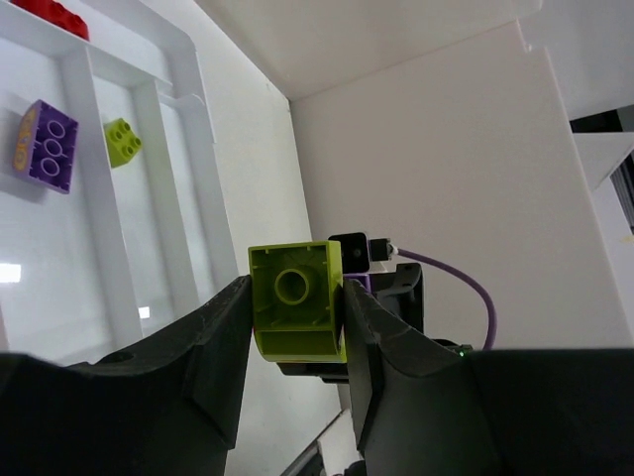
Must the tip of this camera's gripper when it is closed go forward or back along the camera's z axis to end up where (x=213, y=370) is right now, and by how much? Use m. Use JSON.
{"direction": "back", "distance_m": 0.065}

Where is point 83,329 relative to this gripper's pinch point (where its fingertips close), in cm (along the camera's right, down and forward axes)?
(-17.8, 5.1, 15.0)

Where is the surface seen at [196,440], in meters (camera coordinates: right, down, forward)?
(-0.023, 0.037, 0.072)

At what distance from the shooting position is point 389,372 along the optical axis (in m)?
0.060

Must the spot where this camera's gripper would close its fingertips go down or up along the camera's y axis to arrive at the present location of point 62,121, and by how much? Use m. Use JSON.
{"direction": "up", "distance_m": 0.111}

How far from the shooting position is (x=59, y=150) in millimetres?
288

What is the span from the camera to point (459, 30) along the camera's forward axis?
0.767m

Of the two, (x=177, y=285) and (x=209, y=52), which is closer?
(x=177, y=285)

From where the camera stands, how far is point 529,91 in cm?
75.9

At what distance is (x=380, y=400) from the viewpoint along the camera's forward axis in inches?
2.65

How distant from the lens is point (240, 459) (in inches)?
17.69

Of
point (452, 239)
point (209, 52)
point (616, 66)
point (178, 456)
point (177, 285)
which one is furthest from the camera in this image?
point (616, 66)

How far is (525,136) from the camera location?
754mm

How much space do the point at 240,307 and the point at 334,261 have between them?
4.4 centimetres

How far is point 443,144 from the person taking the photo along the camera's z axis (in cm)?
81.0

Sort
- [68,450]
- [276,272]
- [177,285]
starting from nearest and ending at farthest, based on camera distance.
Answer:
[68,450], [276,272], [177,285]

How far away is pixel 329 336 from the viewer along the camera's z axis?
0.143 meters

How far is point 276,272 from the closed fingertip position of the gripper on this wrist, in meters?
0.012

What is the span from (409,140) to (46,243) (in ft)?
2.353

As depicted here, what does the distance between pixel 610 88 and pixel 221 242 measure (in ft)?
3.682

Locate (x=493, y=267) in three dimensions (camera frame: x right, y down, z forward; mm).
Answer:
(340, 46, 752)

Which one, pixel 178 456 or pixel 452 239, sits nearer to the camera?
pixel 178 456

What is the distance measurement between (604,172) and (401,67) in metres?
0.775

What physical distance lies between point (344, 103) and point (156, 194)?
61.9cm

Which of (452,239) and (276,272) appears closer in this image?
(276,272)

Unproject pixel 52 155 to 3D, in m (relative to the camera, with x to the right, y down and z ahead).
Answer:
(-0.195, -0.065, 0.280)

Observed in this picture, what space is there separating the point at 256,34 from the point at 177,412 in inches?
29.95
